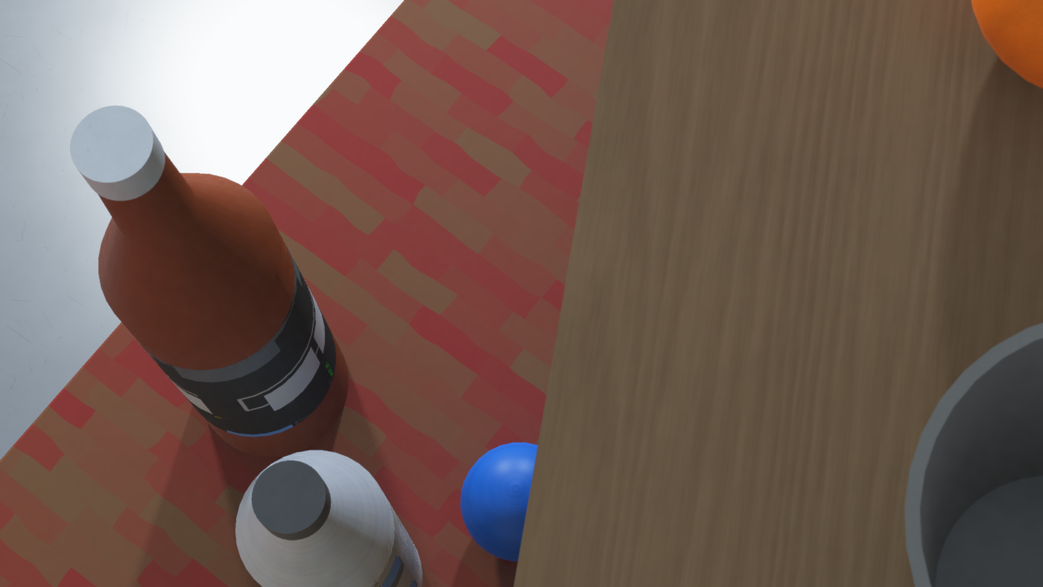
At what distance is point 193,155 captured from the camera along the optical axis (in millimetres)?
1663

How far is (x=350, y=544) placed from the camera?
2.496ft

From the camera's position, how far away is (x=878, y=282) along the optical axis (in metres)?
0.46

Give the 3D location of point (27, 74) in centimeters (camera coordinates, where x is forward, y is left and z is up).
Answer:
(170.2, 46.0, 20.4)

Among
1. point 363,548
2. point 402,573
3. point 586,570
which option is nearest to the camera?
point 586,570

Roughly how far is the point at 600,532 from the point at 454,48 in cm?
58.2

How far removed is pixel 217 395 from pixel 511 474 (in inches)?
5.55

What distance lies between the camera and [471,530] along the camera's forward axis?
86.5 centimetres

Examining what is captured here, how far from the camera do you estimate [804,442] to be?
448 mm

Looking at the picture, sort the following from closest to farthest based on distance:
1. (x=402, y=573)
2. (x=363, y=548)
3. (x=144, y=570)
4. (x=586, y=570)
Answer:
(x=586, y=570), (x=363, y=548), (x=402, y=573), (x=144, y=570)

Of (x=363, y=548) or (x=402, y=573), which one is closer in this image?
(x=363, y=548)

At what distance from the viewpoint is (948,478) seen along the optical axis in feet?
1.31

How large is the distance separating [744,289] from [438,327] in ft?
1.60

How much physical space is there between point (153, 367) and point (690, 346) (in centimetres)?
53.7

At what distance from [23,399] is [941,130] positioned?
1255 mm

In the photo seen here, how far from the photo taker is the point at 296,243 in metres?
0.96

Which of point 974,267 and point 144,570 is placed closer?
point 974,267

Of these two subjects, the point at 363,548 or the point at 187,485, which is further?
the point at 187,485

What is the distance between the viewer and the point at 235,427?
0.87 meters

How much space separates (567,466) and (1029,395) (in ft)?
0.38

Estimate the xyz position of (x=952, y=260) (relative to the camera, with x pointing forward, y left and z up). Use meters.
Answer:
(0.461, -0.109, 0.008)

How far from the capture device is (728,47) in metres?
0.48

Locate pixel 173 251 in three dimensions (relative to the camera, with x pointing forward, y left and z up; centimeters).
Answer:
(70.8, 13.4, 1.6)
